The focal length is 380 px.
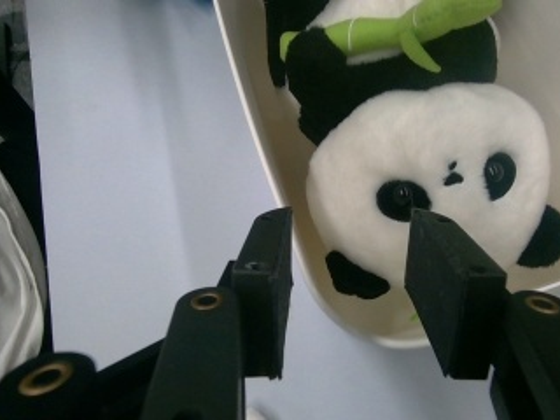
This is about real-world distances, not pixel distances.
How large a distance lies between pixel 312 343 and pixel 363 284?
8.4 cm

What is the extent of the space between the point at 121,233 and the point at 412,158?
0.778ft

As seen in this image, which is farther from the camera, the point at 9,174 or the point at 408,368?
the point at 9,174

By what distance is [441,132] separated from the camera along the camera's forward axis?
0.174 meters

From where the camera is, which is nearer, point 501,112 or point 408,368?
point 501,112

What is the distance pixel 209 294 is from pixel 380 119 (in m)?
0.143

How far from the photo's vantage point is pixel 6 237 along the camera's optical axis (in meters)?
0.384

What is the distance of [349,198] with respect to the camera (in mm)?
197

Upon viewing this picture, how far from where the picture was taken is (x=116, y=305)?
29.5cm

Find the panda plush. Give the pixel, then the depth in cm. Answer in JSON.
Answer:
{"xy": [431, 149], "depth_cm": 17.6}

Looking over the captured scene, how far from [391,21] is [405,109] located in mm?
48

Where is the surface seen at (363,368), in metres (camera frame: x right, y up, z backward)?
(0.057, -0.108, -0.255)

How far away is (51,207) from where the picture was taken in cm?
33.2

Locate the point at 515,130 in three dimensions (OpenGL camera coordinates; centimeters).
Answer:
(11.4, 3.9, -17.4)

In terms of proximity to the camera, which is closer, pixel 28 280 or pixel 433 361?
pixel 433 361

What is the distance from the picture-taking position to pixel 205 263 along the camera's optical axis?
296mm

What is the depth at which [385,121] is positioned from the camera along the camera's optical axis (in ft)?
0.602

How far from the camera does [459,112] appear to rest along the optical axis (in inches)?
6.83
